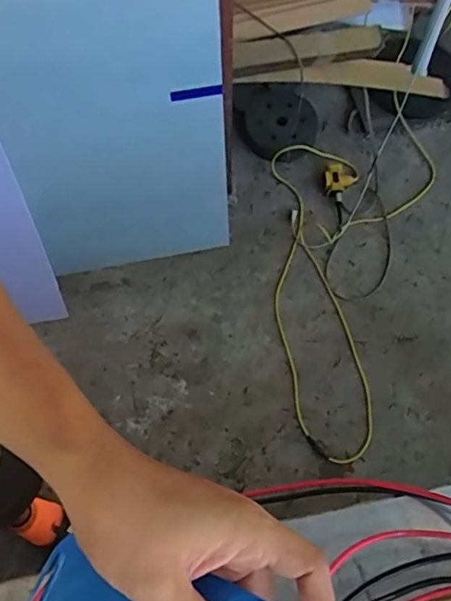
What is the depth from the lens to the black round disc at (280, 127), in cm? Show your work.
Edges: (241, 122), (319, 122)
Physical span parallel to the image plane: about 22.6 cm
Span in pixels = 319 - 241 = 78 px
Focal length: about 560 px
Distance = focal length * physical span / span in pixels = 560 * 22.6 / 78 = 162.3 cm
